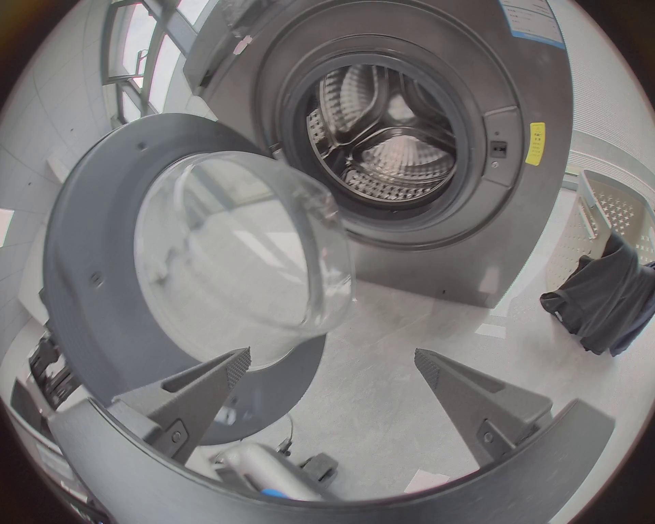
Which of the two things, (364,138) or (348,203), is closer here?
(348,203)

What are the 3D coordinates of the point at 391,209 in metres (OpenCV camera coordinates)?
(0.141, -0.116, 0.375)

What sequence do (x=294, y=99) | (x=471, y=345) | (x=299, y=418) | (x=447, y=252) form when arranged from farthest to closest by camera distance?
(x=299, y=418) > (x=471, y=345) > (x=447, y=252) > (x=294, y=99)

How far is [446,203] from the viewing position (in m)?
0.245

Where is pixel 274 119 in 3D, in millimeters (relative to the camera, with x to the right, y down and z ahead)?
(-95, -256, 260)

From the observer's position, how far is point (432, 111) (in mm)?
318

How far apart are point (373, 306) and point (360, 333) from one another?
4.21 inches

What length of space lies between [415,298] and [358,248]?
267mm

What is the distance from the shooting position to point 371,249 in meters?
0.460

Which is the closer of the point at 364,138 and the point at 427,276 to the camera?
the point at 427,276

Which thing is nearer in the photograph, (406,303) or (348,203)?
(348,203)

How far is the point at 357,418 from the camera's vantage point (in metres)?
0.405

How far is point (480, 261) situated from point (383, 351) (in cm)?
37.0

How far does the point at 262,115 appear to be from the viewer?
25.8 centimetres

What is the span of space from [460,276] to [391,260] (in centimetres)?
17.9

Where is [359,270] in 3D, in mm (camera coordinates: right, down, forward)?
(108, 28, 599)

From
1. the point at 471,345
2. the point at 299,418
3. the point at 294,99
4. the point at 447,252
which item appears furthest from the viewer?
the point at 299,418

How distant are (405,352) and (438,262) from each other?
28.4cm

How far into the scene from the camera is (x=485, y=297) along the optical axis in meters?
0.367

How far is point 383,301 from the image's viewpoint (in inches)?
23.49

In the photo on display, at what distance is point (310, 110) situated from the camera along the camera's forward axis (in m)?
0.264

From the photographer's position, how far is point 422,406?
13.96 inches

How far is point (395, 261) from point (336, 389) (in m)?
0.430
